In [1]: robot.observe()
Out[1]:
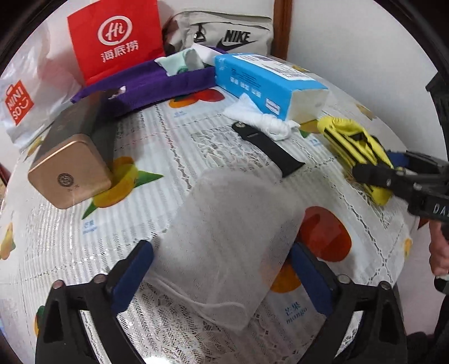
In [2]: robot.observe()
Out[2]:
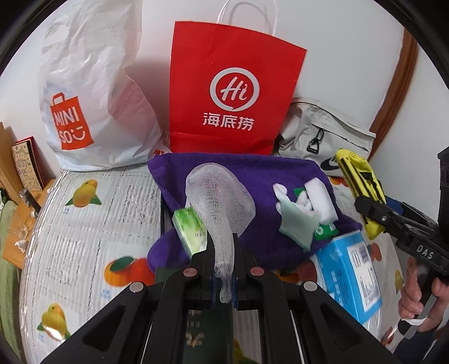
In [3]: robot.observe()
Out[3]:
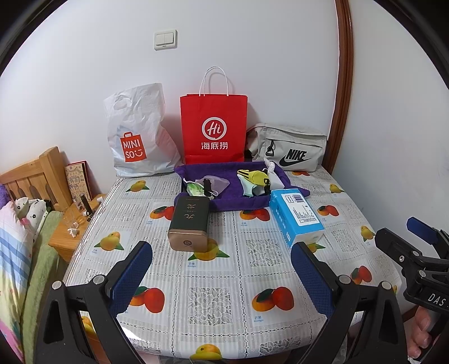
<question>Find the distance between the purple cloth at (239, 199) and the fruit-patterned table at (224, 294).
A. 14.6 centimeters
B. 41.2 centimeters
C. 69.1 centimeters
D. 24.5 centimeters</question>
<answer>D</answer>
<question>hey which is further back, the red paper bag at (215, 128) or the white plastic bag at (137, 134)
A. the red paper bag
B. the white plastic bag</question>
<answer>A</answer>
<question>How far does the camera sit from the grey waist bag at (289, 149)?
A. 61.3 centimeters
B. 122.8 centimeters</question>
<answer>A</answer>
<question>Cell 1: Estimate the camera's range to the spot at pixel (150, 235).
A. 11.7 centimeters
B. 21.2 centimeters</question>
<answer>A</answer>
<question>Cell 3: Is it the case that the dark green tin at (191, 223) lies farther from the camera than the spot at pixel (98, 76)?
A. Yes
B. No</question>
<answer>B</answer>
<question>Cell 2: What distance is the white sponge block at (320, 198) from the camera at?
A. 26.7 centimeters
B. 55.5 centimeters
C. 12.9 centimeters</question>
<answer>A</answer>
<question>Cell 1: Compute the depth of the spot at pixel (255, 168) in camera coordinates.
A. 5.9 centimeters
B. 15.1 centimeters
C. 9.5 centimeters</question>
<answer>B</answer>
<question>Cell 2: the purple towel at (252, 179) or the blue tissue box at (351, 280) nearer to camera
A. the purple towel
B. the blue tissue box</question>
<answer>B</answer>
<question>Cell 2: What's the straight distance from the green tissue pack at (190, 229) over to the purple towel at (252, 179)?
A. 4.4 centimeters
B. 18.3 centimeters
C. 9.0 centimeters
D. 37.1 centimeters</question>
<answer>B</answer>
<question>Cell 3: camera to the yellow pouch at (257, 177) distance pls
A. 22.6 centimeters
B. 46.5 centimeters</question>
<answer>B</answer>
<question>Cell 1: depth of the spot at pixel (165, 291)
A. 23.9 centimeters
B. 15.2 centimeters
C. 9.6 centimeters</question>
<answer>C</answer>
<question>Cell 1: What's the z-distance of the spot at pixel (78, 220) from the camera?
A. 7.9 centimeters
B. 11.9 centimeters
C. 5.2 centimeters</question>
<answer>B</answer>
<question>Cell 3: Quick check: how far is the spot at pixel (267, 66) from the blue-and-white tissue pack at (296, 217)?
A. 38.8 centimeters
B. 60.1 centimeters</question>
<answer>B</answer>
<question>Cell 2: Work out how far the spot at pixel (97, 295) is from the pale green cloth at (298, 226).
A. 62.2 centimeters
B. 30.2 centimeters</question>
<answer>B</answer>
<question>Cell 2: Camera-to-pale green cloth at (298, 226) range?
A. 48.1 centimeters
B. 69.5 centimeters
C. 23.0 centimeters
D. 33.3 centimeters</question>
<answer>C</answer>
